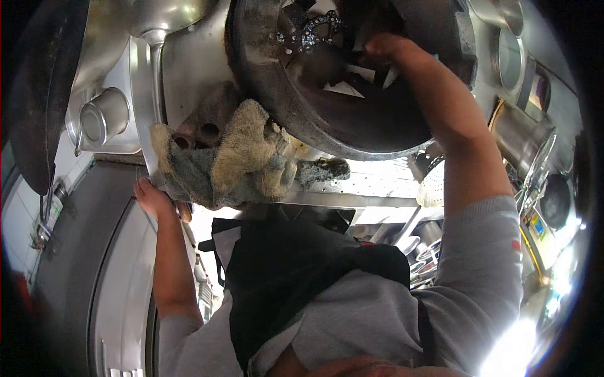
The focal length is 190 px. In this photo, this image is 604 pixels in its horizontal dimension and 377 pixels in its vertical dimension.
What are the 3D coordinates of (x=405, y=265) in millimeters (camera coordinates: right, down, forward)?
(127, 98, 176)

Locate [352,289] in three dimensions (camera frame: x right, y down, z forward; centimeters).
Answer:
(6.4, 12.2, 18.1)

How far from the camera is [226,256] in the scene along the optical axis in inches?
16.68

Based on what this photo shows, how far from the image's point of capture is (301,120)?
9.18 inches

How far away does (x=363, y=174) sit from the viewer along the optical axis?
470mm

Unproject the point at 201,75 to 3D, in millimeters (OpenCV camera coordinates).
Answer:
(-161, -182, 275)

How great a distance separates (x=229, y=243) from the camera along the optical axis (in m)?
0.427

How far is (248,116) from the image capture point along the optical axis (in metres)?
0.215

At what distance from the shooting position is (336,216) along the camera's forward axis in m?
0.463

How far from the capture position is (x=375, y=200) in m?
0.517

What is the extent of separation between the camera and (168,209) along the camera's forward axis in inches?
14.03

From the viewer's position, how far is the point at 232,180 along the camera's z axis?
0.226 metres
